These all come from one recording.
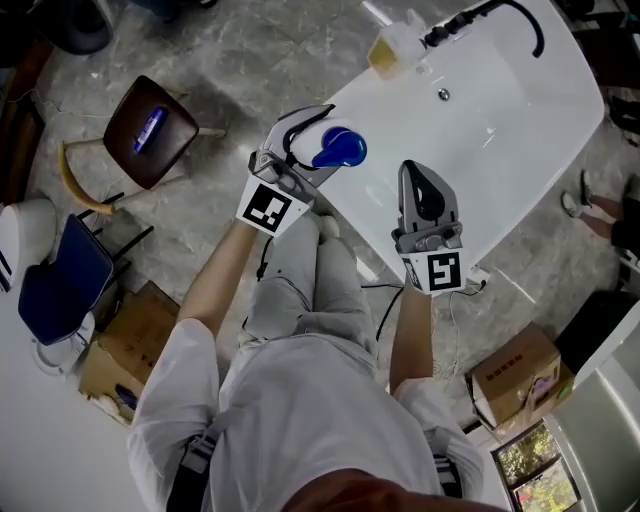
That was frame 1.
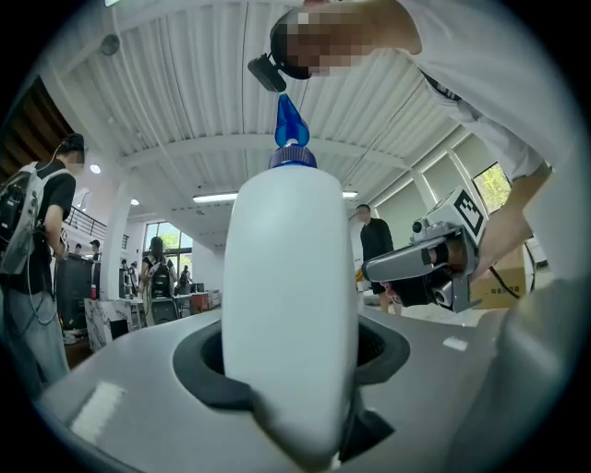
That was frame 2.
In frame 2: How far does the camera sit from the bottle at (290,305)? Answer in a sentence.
I'd say 0.2 ft.

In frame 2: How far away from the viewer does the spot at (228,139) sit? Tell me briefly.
Depth: 5.3 ft.

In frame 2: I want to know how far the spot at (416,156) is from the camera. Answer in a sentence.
I'd say 7.4 ft.

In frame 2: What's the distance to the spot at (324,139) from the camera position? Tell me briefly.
Roughly 6.6 ft.

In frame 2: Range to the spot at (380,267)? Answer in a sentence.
It's roughly 0.5 ft from the lens.

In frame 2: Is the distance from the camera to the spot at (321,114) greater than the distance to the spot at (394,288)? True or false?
True

